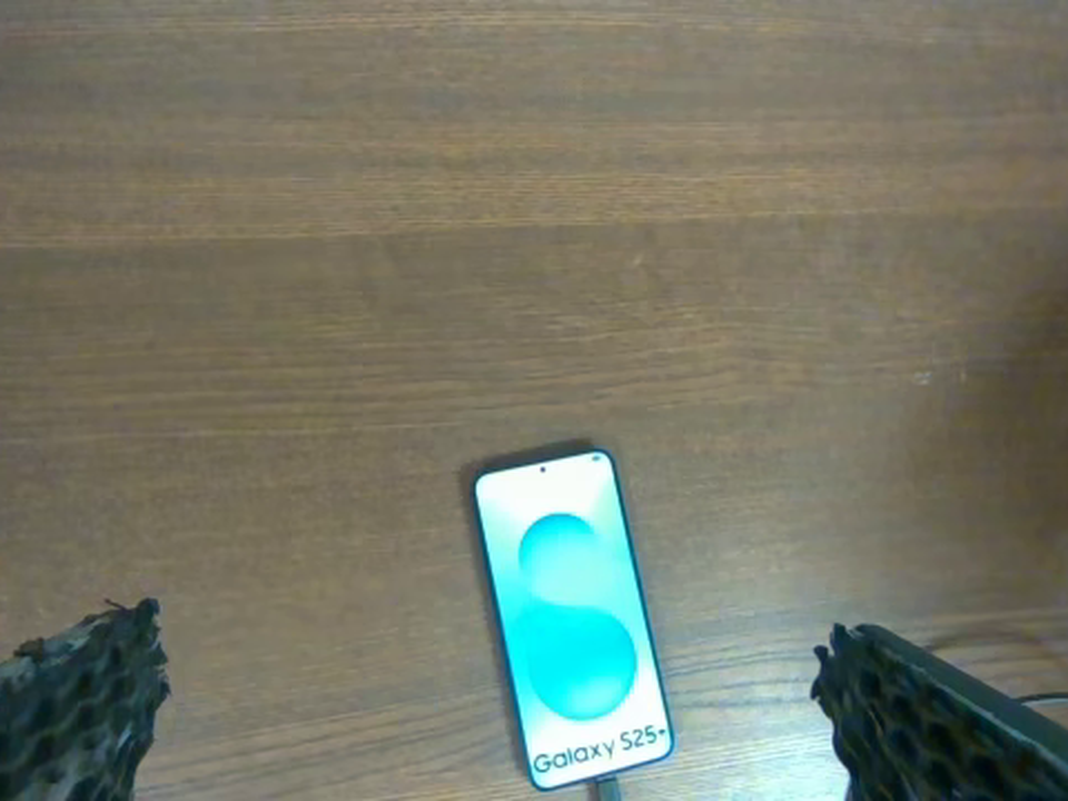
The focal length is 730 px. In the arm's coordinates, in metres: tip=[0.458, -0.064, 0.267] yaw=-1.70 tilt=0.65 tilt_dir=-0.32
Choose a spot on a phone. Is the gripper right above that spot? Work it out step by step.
Phone: pixel (581, 657)
Where the gripper would land: (425, 567)
Error right in the image ≈ 0.079 m
Error up in the image ≈ -0.043 m
Image right, in the arm's axes = (cos(yaw), sin(yaw)) = (cos(-1.70), sin(-1.70)) = (-0.129, -0.992)
Image up, in the arm's axes = (-sin(yaw), cos(yaw)) = (0.992, -0.129)
Move = error right * image right + error up * image up = 0.079 * (-0.129, -0.992) + (-0.043) * (0.992, -0.129) = (-0.053, -0.073) m
Target = tip + move = (0.458, -0.064) + (-0.053, -0.073) = (0.405, -0.137) m
Length of the move = sqrt((-0.053)^2 + (-0.073)^2) = 0.090 m
Lined up (within 0.02 m)? 0.090 >= 0.02, so no
